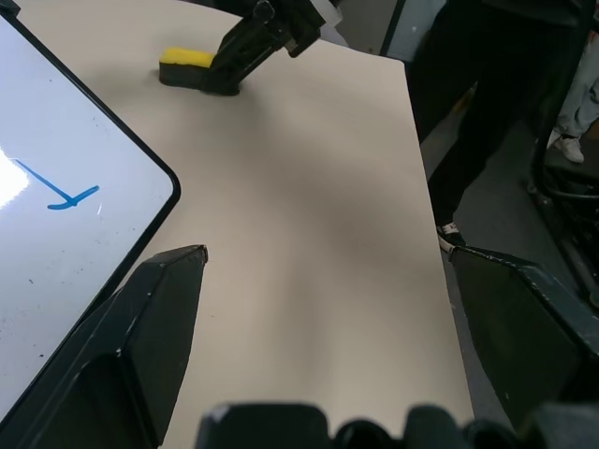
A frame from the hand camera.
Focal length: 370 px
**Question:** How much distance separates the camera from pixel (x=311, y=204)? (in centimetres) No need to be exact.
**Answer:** 24 cm

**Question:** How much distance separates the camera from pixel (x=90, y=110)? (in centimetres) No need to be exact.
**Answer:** 17 cm

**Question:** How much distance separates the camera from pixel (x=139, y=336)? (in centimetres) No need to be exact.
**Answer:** 6 cm

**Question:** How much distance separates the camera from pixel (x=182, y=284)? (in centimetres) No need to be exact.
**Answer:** 8 cm

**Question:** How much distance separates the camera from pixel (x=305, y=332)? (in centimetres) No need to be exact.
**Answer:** 18 cm

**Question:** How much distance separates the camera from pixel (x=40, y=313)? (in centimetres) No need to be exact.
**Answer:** 12 cm

